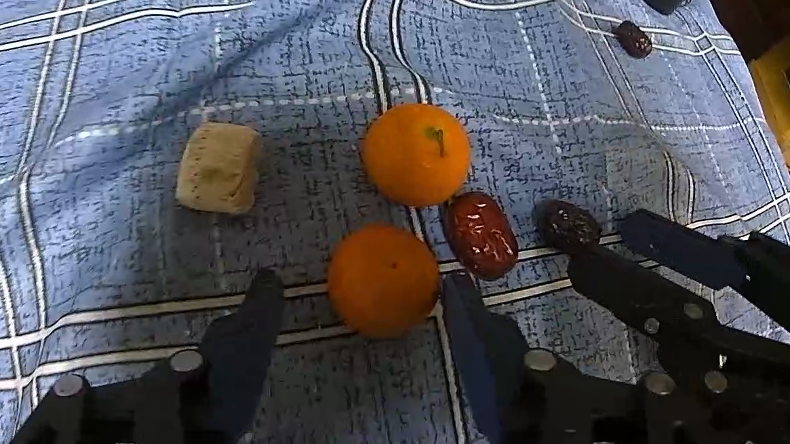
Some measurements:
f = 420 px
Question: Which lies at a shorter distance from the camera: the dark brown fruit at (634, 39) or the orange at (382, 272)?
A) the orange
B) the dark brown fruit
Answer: A

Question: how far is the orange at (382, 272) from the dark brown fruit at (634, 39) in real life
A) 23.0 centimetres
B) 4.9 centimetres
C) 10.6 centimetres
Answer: A

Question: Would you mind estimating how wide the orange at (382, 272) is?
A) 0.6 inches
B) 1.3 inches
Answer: B

